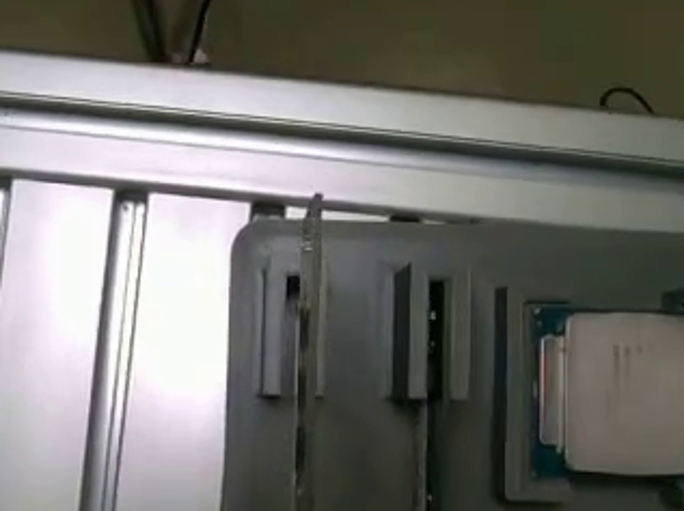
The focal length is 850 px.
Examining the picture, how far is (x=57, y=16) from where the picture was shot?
113.4cm

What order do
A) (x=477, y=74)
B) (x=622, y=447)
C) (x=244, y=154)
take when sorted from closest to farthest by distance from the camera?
1. (x=622, y=447)
2. (x=244, y=154)
3. (x=477, y=74)

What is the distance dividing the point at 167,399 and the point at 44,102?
9.5 centimetres

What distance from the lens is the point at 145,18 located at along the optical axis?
0.585m

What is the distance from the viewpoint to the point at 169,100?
0.252 metres

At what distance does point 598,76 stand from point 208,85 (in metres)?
1.054

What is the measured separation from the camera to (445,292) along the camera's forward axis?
22.9cm

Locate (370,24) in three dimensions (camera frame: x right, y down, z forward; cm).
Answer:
(3.3, -30.3, 118.9)

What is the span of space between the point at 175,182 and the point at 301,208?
0.037m

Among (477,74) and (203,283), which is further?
(477,74)

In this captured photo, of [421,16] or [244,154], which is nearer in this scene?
[244,154]

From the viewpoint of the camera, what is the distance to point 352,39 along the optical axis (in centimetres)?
118.1

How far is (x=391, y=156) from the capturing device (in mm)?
263

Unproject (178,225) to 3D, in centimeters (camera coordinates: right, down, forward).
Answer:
(-4.8, -0.9, 24.8)

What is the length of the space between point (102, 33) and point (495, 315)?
1.013 meters

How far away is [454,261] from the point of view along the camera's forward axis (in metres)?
0.247

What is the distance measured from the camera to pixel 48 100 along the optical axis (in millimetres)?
247
